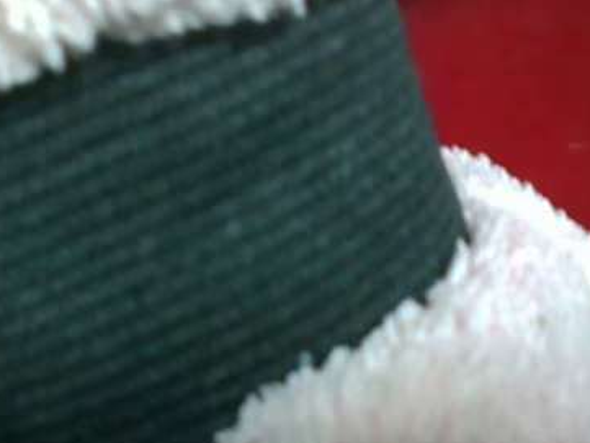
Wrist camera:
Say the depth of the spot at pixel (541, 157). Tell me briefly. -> Looks like 10.2 inches.
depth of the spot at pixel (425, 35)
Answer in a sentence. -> The spot at pixel (425, 35) sits about 9.8 inches away.
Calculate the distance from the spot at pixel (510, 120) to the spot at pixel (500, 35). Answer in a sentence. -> I get 0.8 inches.
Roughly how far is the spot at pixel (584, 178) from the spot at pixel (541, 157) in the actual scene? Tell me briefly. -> Approximately 0.5 inches.
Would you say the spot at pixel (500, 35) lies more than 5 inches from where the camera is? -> Yes
